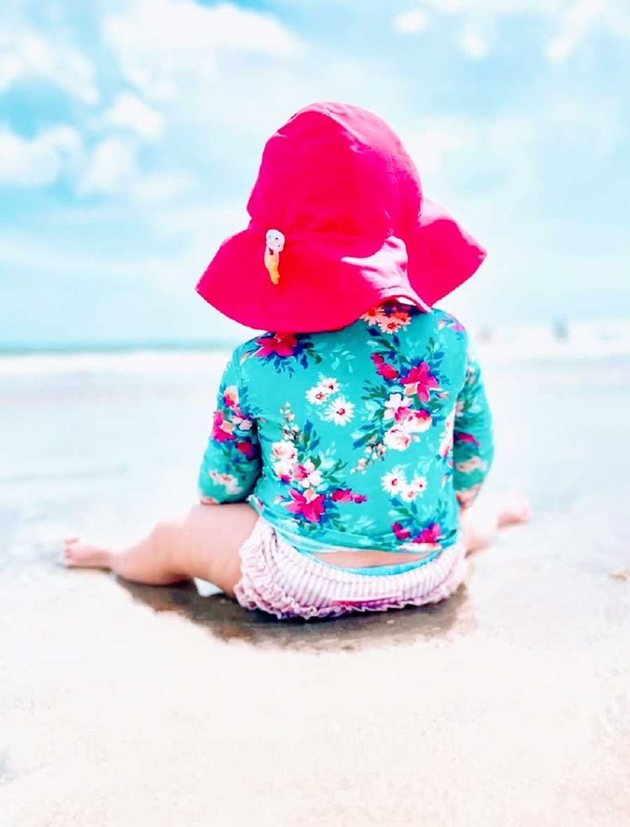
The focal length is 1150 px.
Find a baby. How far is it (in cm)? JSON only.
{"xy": [334, 393], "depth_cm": 112.9}
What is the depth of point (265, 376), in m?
1.14
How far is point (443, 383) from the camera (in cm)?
115.5
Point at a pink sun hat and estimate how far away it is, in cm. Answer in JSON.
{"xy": [335, 230], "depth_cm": 107.7}
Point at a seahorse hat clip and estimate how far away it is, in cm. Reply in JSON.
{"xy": [273, 253], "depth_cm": 108.7}
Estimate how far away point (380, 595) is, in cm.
119.6
